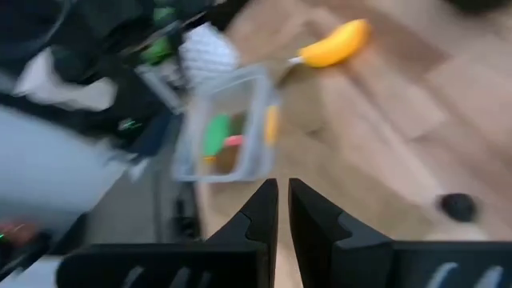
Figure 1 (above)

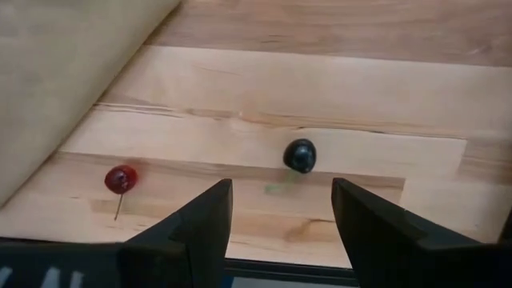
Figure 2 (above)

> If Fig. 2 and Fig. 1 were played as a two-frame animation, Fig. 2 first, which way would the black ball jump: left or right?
right
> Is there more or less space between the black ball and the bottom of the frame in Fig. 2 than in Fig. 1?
more
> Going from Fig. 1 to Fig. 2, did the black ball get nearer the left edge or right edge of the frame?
left edge
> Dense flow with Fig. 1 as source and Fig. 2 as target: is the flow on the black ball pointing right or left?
left
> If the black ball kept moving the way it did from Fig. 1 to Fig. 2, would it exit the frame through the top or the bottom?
the top
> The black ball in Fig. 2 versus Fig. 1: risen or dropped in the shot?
risen
